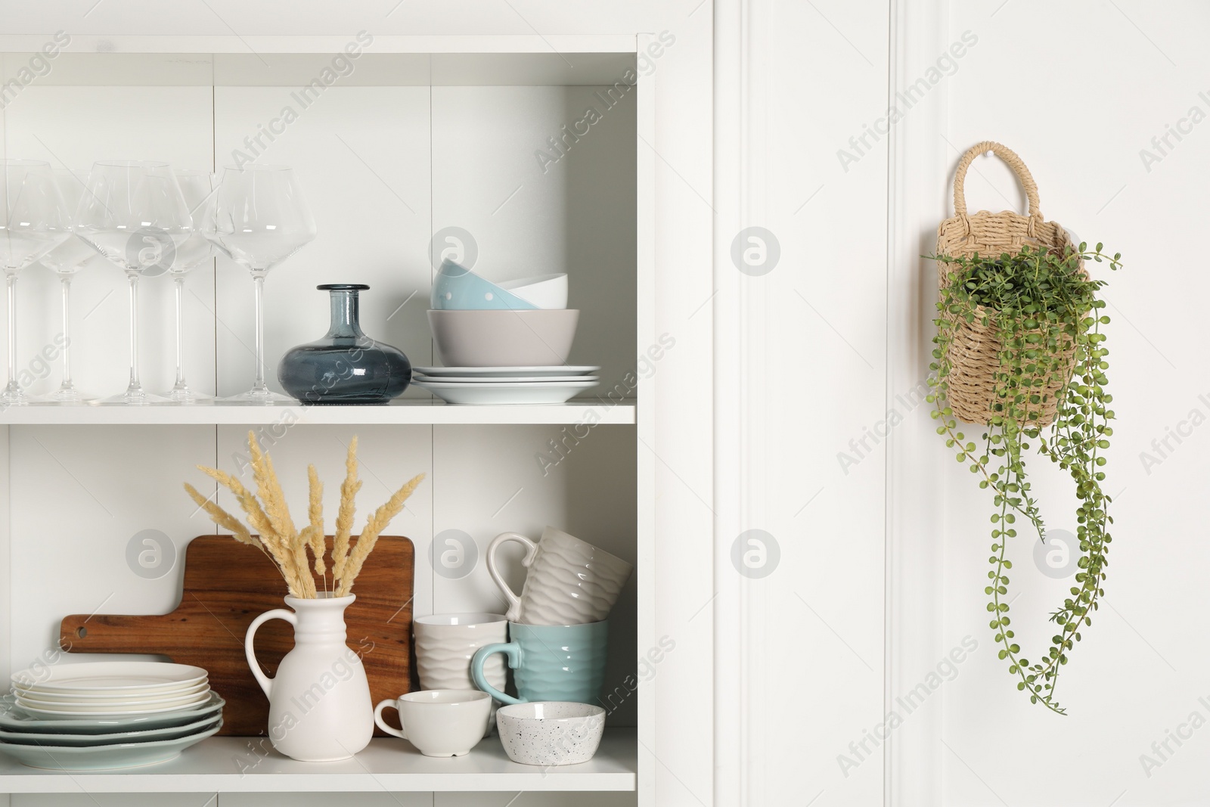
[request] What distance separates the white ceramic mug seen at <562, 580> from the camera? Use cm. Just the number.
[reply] 132.3
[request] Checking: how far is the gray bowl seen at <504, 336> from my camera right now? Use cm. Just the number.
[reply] 124.3
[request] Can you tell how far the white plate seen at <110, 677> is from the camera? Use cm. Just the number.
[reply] 133.6
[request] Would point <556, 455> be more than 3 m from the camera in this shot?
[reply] No.
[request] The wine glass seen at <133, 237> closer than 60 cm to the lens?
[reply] No.
